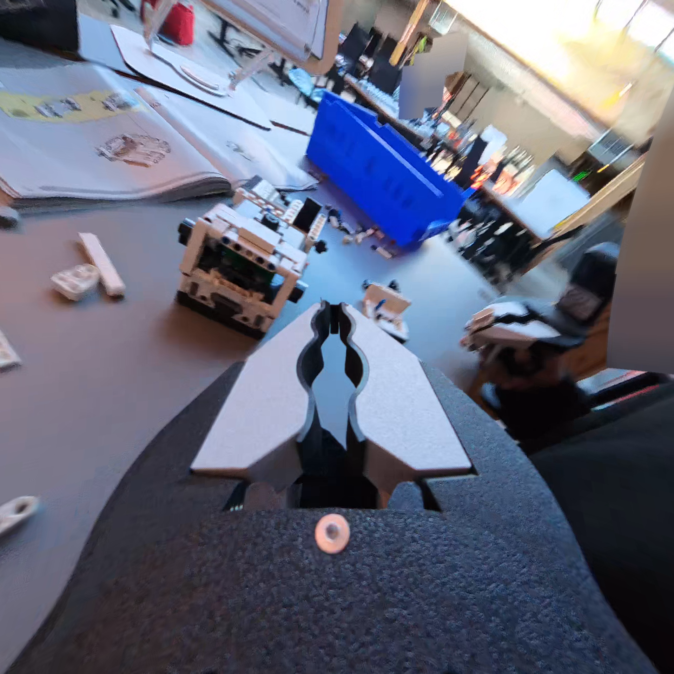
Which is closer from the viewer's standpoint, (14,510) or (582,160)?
(14,510)

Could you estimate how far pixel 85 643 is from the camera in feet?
0.127

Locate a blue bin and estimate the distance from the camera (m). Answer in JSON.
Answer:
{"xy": [379, 182], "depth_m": 0.486}

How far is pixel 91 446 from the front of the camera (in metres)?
0.134

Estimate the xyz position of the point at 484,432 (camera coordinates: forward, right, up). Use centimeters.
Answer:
(7.3, 3.8, -2.4)

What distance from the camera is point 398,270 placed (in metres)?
0.447

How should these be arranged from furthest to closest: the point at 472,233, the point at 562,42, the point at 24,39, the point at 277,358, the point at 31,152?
the point at 562,42 > the point at 472,233 > the point at 24,39 > the point at 31,152 > the point at 277,358

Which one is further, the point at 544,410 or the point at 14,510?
the point at 544,410

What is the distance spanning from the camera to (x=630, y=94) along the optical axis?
4.422 m

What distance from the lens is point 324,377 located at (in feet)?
0.776

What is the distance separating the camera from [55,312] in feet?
0.528

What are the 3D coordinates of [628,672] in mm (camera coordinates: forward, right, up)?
(39, 40, -46)

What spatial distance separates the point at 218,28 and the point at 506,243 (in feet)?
15.360

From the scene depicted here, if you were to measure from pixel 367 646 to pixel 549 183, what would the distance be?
14.590ft

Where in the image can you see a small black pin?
(333, 325)

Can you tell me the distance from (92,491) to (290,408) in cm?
11.7

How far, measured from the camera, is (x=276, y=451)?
0.067 m

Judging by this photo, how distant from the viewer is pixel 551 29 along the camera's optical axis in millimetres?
4520

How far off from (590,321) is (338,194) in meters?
0.419
